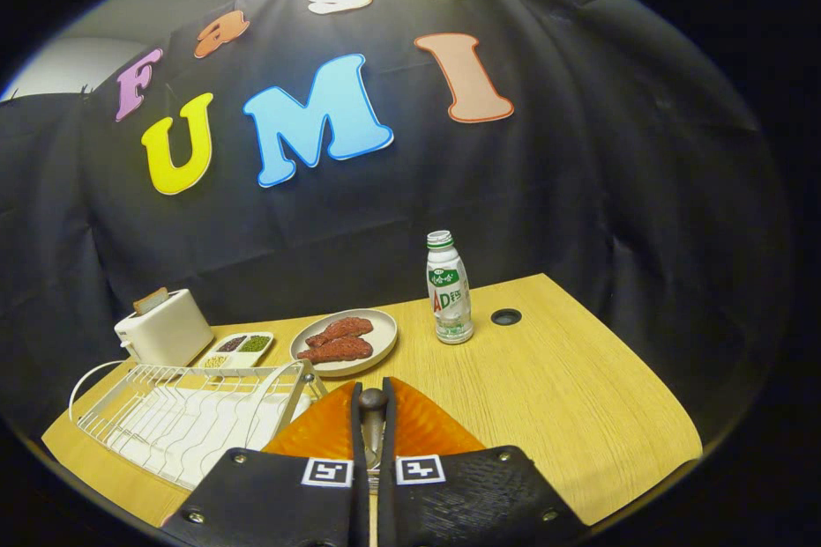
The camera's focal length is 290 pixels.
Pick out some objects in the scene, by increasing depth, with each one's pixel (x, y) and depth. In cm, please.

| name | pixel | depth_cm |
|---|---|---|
| white plastic bottle | [448, 284] | 39.2 |
| reddish-brown meat piece | [349, 348] | 46.0 |
| round white plate | [383, 337] | 48.8 |
| white toaster | [173, 333] | 49.7 |
| blue letter M | [338, 95] | 52.4 |
| reddish-brown meat piece | [351, 326] | 53.4 |
| yellow letter U | [167, 179] | 63.1 |

